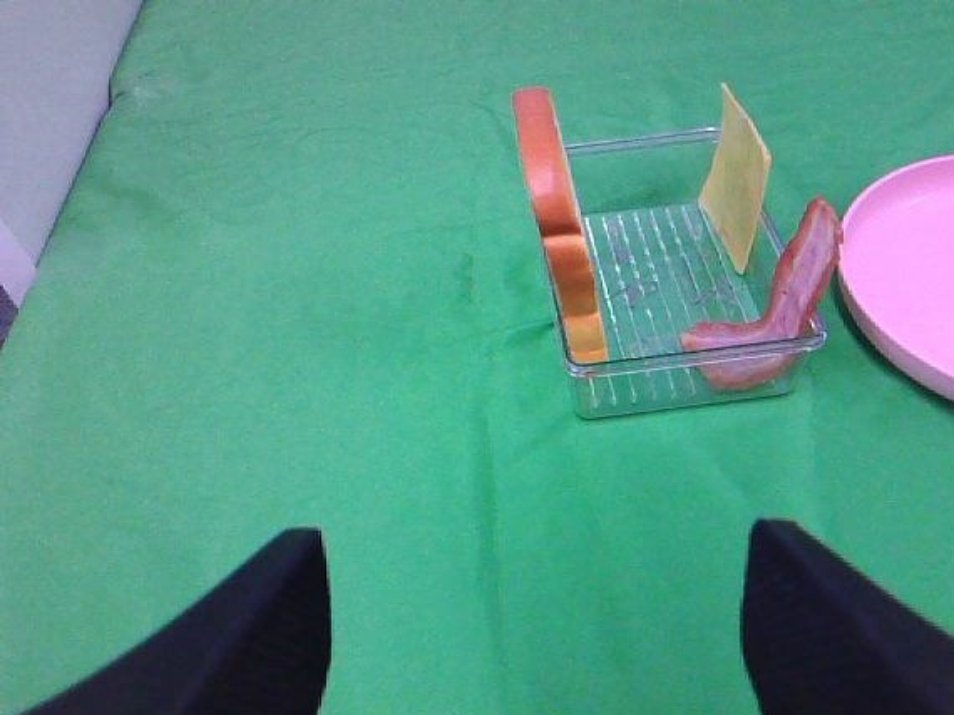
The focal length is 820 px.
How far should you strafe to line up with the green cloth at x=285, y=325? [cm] Should be 14.4 centimetres left.
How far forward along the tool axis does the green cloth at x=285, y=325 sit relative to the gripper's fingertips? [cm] 37.8 centimetres.
